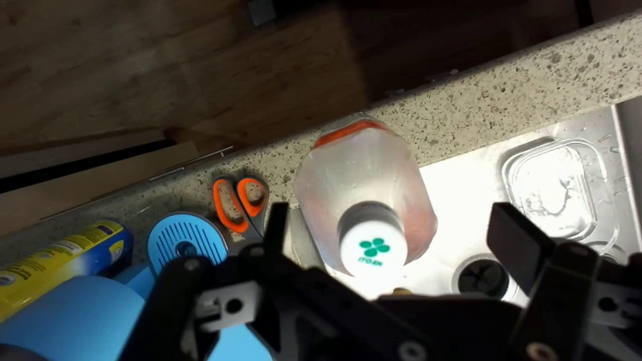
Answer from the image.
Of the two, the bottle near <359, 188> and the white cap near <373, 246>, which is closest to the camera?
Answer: The white cap.
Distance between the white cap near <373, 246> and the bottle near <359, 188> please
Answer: 0.040 m.
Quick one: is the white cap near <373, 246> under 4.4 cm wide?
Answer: Yes.
